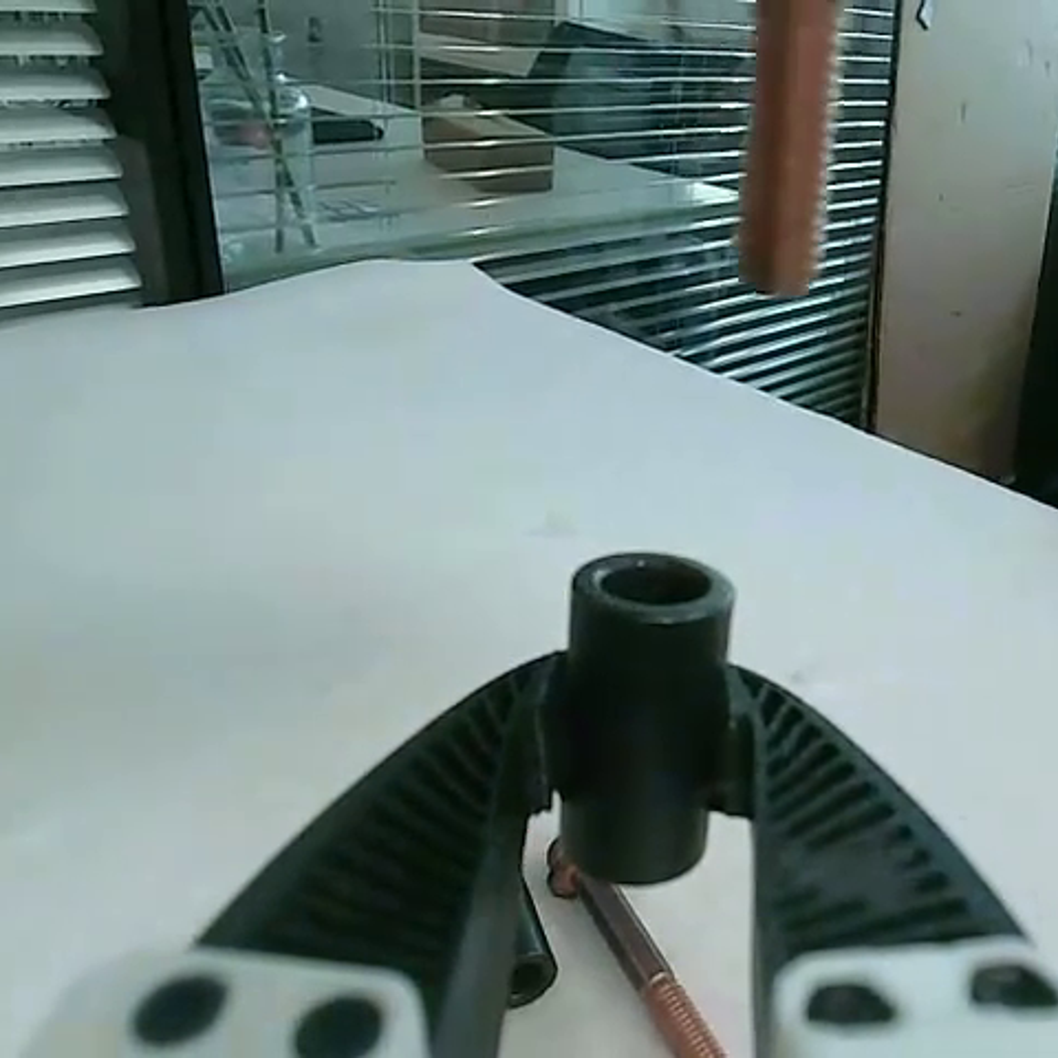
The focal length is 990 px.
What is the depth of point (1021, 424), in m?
1.807
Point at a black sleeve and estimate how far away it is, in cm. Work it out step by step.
Pixel: (651, 710)
Opposite edges: (621, 882), (659, 553)
Apparent span = √((659 − 621)² + (882 − 553)²) = 331 px
True span ≈ 4.3 cm
Depth = focal length × true span / apparent span = 990 × 4.3 / 331 = 12.9 cm
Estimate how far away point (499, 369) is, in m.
0.621
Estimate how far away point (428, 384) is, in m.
0.590
